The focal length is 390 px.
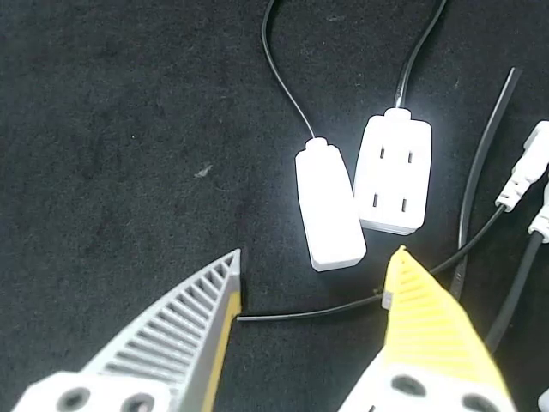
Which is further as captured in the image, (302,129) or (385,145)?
(302,129)

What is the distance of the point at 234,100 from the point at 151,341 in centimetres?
13.1

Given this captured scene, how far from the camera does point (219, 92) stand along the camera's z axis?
19.3 centimetres

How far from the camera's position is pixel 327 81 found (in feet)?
0.627

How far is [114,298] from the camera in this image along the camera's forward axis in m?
0.174

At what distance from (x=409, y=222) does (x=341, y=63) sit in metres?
0.087

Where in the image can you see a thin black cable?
(307, 314)

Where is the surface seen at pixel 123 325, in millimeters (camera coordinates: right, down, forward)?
(-62, 54, 171)

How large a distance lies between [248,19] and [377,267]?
139 mm

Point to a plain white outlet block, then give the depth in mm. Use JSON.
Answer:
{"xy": [328, 209], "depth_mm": 150}

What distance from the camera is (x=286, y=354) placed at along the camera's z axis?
0.536ft

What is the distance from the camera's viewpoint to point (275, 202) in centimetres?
17.9

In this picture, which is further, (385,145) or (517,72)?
(517,72)

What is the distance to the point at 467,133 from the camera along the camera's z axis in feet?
0.593

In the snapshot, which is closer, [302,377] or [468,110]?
[302,377]

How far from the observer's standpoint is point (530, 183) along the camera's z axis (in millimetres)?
164

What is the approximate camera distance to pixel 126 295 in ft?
0.569

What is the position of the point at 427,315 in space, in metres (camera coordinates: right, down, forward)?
(0.041, 0.029, 0.098)

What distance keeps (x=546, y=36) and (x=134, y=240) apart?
22.2 cm
